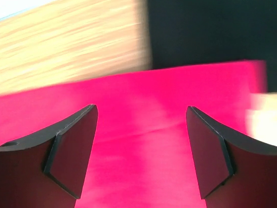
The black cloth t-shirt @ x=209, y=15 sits 18cm from the gripper's fingertips.
